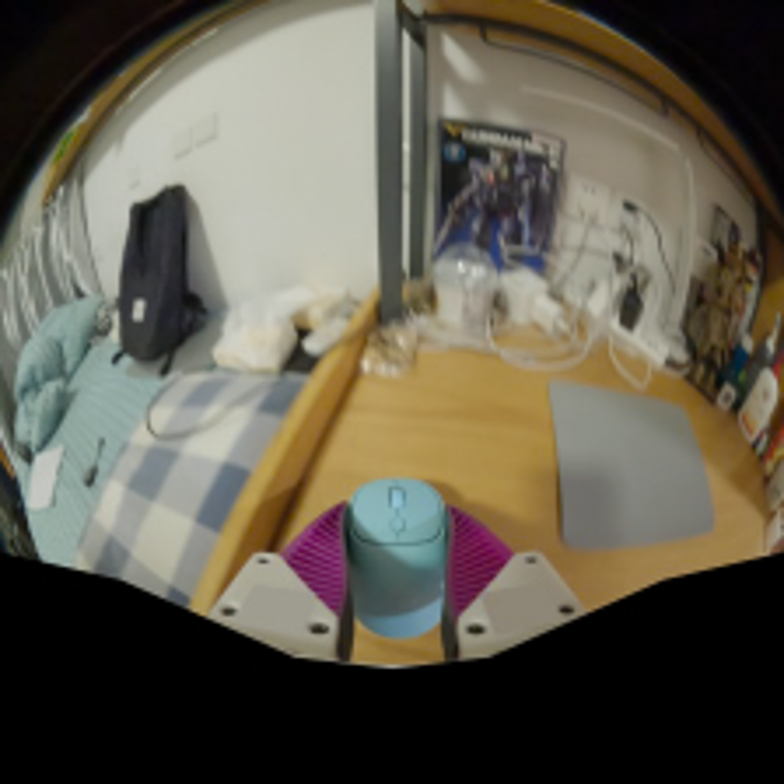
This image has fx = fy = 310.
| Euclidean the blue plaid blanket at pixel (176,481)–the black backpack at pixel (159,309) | 548 mm |
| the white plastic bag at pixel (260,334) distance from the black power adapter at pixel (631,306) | 618 mm |
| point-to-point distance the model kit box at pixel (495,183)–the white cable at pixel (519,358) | 266 mm |
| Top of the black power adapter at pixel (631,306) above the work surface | 103 mm |
